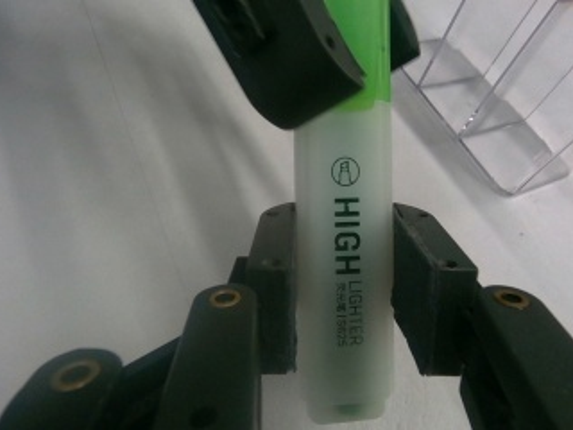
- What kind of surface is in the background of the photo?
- The background is a plain, pale whitish surface.
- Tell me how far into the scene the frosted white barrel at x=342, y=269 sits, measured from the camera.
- 8.1 cm
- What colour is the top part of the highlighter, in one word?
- Green
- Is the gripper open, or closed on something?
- Closed on a highlighter
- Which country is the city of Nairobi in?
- Nairobi is in Kenya.
